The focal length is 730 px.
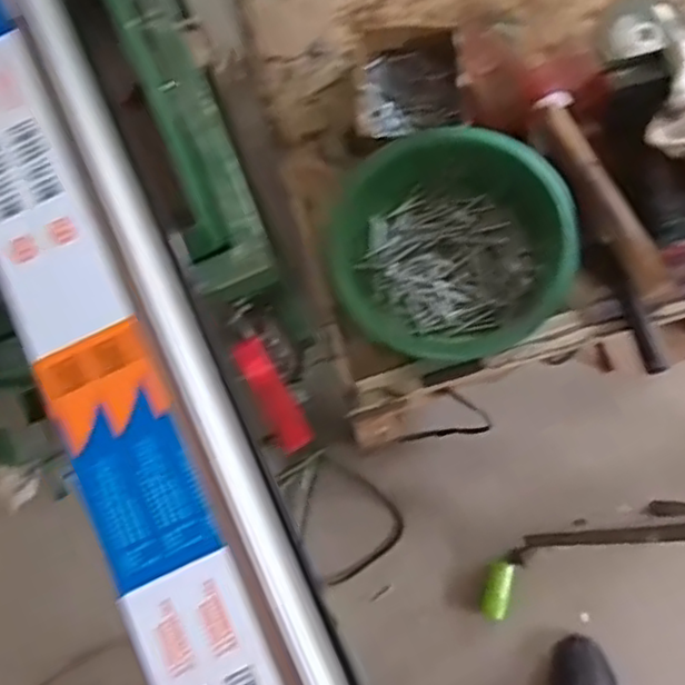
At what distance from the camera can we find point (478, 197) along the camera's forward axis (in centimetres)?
74.7

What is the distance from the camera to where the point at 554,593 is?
1248 mm

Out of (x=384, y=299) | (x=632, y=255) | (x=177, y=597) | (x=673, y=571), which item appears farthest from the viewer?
(x=673, y=571)

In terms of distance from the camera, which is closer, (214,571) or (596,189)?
(214,571)

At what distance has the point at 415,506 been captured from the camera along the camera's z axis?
1277 mm

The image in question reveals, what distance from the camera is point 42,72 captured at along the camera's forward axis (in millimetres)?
497

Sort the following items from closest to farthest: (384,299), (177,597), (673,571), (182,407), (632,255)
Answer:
(177,597) < (182,407) < (632,255) < (384,299) < (673,571)

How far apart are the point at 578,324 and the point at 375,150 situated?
0.994ft

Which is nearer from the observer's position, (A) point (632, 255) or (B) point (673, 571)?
(A) point (632, 255)

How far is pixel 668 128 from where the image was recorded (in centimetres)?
69.0

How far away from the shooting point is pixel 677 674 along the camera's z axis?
1.205 meters

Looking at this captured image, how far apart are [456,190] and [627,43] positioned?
0.254 m

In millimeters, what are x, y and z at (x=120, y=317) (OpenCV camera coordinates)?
(-137, -15, 453)

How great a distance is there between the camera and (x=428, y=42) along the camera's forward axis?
0.778 metres

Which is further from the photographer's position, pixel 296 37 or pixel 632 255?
pixel 296 37

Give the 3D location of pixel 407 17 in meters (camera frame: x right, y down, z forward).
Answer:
(0.072, -0.361, 0.812)

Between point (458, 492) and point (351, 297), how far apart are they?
696 millimetres

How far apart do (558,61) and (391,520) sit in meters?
0.805

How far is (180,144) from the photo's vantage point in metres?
0.663

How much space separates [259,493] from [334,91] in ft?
1.575

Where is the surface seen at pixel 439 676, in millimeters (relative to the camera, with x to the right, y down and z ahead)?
(162, 555, 1217)

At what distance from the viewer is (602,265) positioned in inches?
27.99

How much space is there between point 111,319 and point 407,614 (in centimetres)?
94.8
